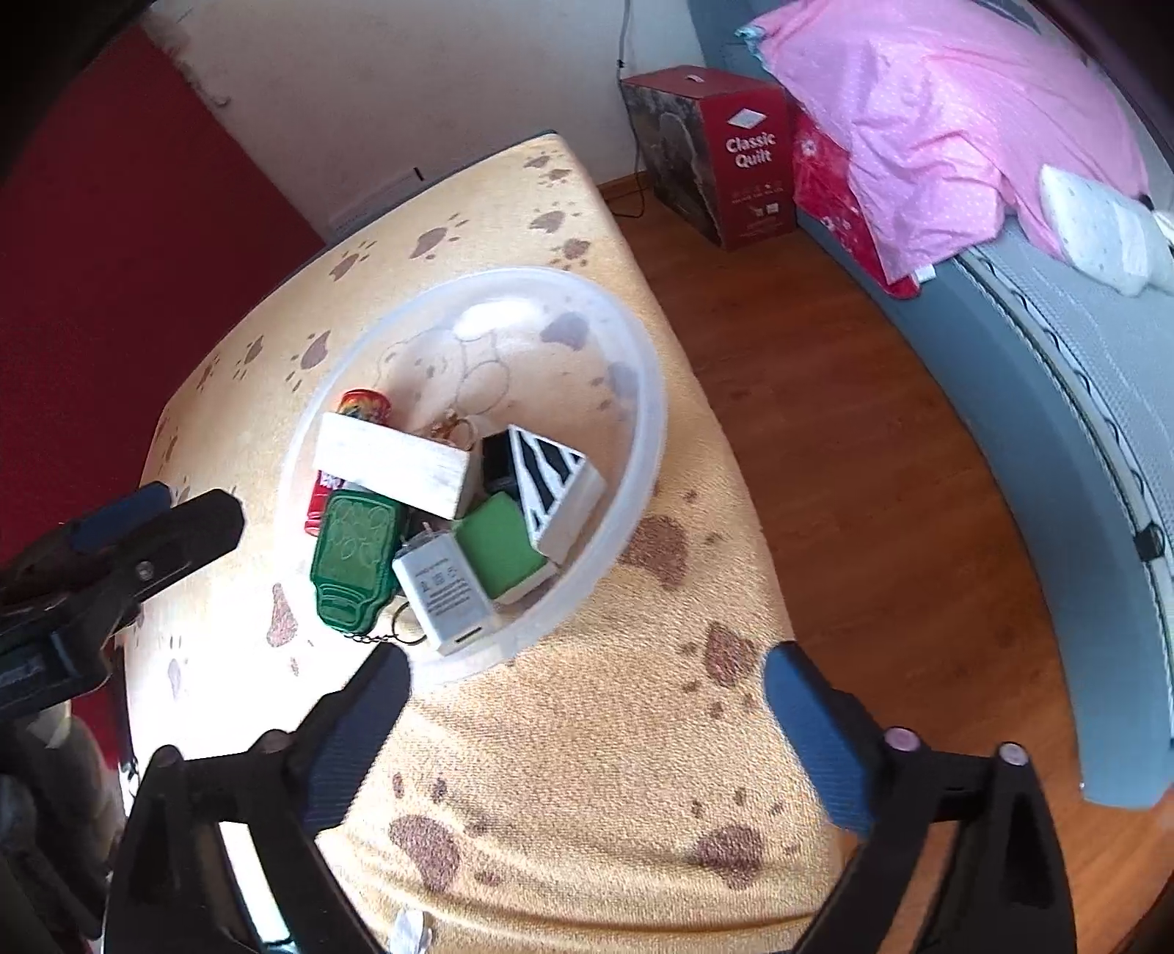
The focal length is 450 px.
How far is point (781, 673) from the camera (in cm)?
9.9
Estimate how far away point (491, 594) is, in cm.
17.9
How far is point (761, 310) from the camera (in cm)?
104.8
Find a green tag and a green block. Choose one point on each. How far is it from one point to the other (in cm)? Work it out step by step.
Green tag: at (352, 577), depth ≈ 17.9 cm
Green block: at (495, 541), depth ≈ 18.5 cm
Offset in the image plane ≈ 6.8 cm
Depth offset = 18.5 - 17.9 = 0.6 cm
Distance = √(offset in the image plane² + depth offset²) = √(6.8² + 0.6²) = 6.8 cm
